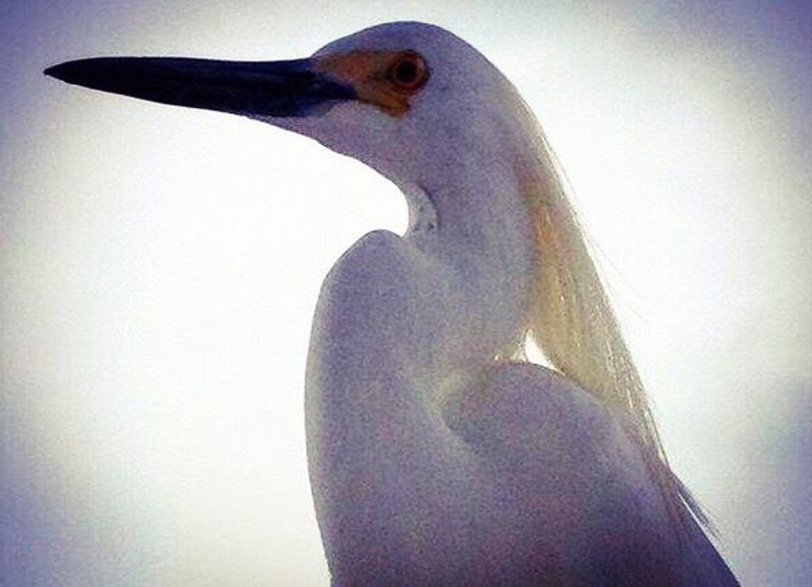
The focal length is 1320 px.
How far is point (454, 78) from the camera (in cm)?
40.1
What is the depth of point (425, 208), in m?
0.407
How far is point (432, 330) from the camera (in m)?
0.375
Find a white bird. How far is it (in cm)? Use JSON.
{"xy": [457, 334], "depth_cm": 38.1}
